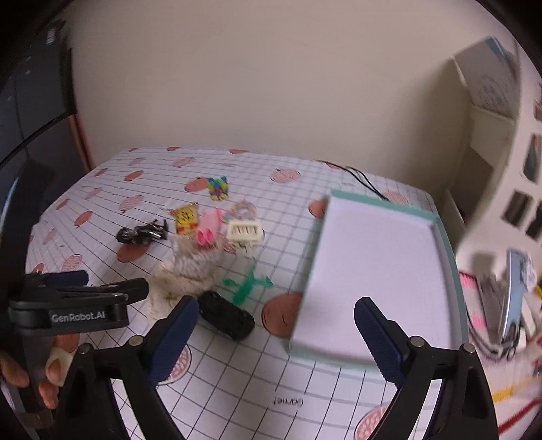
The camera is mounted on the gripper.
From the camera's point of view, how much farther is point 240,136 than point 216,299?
16.2 inches.
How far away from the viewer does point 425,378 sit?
1.7 inches.
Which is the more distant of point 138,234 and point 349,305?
Point 138,234.
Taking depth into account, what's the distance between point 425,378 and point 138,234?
15.1 inches.
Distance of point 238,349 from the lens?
8.0 inches.
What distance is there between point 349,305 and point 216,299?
6.2 inches.
